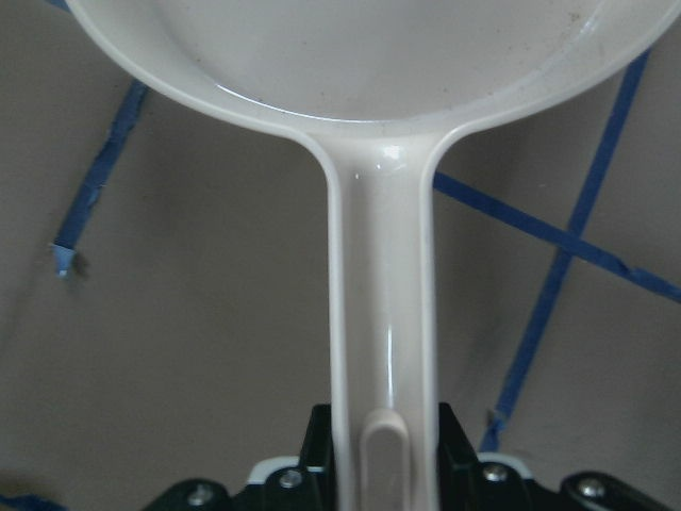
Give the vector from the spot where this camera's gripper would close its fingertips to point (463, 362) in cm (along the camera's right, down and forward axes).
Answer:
(5.3, 0.0, 10.7)

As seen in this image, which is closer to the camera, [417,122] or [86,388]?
[417,122]

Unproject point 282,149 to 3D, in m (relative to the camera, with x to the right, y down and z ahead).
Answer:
(-0.032, -0.056, 0.263)

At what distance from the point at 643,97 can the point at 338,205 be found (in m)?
0.23

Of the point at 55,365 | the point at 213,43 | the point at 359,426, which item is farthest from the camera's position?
the point at 55,365

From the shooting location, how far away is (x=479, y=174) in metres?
0.27

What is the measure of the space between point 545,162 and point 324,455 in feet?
0.71

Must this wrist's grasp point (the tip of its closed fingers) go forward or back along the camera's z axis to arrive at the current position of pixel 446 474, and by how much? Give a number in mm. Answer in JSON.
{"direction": "back", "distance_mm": 34}

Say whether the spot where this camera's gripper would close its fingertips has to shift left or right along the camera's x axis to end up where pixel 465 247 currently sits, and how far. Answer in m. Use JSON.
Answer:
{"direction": "right", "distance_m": 0.055}

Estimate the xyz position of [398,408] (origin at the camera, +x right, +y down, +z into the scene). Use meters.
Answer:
(0.016, 0.044, 0.142)

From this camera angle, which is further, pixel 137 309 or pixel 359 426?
pixel 137 309

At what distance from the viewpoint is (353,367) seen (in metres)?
0.14

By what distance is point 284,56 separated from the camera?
193 millimetres

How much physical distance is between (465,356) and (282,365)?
9.8 cm

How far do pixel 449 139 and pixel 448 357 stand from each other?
153 mm

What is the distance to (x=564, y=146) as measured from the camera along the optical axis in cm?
27.7

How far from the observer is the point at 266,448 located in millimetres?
259

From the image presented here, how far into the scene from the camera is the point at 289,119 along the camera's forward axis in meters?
0.17

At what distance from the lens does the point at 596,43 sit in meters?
0.17

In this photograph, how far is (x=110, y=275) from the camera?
0.838 feet

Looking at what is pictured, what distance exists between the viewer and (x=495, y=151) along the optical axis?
0.27 m

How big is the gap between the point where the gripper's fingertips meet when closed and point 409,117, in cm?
11.3

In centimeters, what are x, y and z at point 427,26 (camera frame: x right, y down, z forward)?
(3.3, -8.9, 19.1)

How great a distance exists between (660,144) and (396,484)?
25.3 cm

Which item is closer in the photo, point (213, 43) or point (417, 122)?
point (417, 122)

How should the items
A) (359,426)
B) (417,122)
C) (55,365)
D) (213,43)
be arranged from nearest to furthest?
(359,426)
(417,122)
(213,43)
(55,365)

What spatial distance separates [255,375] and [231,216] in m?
0.08
